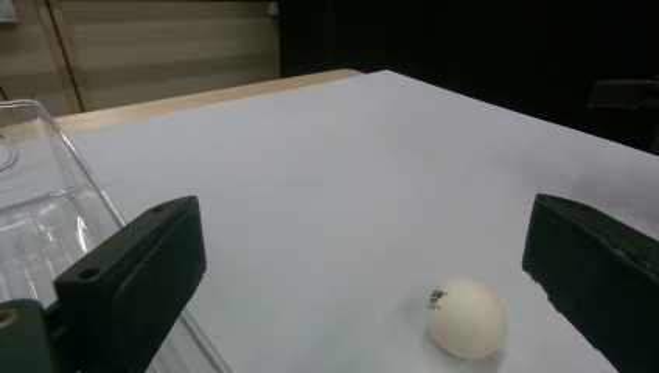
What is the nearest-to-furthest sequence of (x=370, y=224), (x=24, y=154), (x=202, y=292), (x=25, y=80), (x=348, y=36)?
(x=202, y=292) → (x=370, y=224) → (x=24, y=154) → (x=348, y=36) → (x=25, y=80)

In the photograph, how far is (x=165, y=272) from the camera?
7.2 cm

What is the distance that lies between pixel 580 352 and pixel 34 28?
1.596m

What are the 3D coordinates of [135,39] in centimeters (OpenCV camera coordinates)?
(-77.7, -59.1, 134.3)

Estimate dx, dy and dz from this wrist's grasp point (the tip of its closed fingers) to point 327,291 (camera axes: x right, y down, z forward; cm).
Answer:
(-1.1, 5.9, 10.0)

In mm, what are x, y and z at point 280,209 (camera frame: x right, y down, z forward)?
(-40, 18, 277)

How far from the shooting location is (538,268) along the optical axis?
3.02 inches

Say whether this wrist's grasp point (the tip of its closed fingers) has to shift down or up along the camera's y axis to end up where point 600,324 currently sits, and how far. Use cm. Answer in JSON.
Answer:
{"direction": "down", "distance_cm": 1.8}

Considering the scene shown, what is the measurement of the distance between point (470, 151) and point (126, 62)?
4.767 feet

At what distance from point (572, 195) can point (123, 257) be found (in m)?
0.399

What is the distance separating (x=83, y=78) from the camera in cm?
128.2

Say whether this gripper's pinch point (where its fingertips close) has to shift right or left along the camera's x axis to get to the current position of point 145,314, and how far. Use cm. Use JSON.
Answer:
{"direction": "left", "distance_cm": 4.6}

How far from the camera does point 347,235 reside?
0.258 meters

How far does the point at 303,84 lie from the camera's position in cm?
60.8

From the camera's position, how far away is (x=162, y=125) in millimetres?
376

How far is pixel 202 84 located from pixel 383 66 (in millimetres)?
1014

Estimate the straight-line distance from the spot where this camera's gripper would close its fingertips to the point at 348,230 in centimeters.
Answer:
15.2

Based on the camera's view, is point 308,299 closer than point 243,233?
Yes

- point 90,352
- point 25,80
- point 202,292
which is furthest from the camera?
point 25,80

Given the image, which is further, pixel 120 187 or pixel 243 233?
pixel 120 187

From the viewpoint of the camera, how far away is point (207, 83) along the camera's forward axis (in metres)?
1.627

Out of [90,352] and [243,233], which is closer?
[90,352]

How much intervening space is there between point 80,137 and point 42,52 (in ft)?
3.905

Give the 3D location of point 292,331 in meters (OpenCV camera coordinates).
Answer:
(-0.021, 0.081, 0.189)

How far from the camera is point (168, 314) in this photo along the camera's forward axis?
0.074m

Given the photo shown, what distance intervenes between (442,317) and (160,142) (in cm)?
31.0

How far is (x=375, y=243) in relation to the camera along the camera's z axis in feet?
0.837
